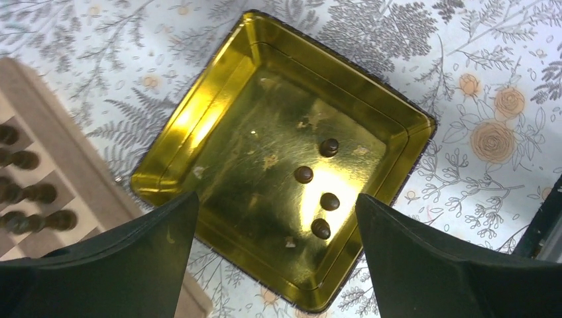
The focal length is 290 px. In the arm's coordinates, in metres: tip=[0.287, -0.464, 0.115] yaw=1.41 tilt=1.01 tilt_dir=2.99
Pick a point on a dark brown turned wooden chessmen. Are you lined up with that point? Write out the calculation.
Dark brown turned wooden chessmen: pixel (20, 224)
Where the gripper would land if lowered vertically: (280, 199)
Offset right in the image ≈ -0.172 m
Offset up in the image ≈ -0.019 m
Image right, in the arm's axes = (cos(yaw), sin(yaw)) = (cos(1.41), sin(1.41)) = (0.160, 0.987)
Image up, in the arm's axes = (-sin(yaw), cos(yaw)) = (-0.987, 0.160)
Move = offset right × image right + offset up × image up = -0.172 × (0.160, 0.987) + (-0.019) × (-0.987, 0.160) = (-0.009, -0.173) m
New position = tip + move = (0.287, -0.464) + (-0.009, -0.173) = (0.278, -0.637) m
Distance to move = √((-0.009)² + (-0.173)²) = 0.173 m
Lined up (within 0.02 m)? 0.173 ≥ 0.02, so no
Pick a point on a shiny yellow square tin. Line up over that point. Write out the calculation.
Shiny yellow square tin: pixel (280, 96)
Where the gripper would land if lowered vertically: (280, 199)
Offset right in the image ≈ -0.002 m
Offset up in the image ≈ 0.094 m
Image right, in the arm's axes = (cos(yaw), sin(yaw)) = (cos(1.41), sin(1.41)) = (0.160, 0.987)
Image up, in the arm's axes = (-sin(yaw), cos(yaw)) = (-0.987, 0.160)
Move = offset right × image right + offset up × image up = -0.002 × (0.160, 0.987) + 0.094 × (-0.987, 0.160) = (-0.093, 0.013) m
New position = tip + move = (0.287, -0.464) + (-0.093, 0.013) = (0.194, -0.451) m
Distance to move = √((-0.093)² + 0.013²) = 0.094 m
Lined up before the move (within 0.02 m)? 0.094 ≥ 0.02, so no
